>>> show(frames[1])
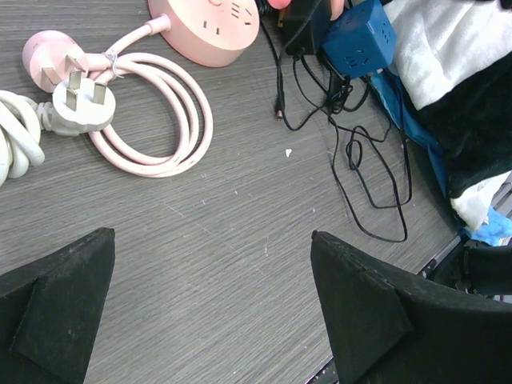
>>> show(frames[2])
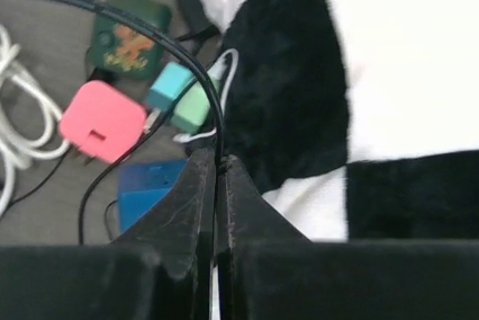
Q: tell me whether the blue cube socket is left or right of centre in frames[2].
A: left
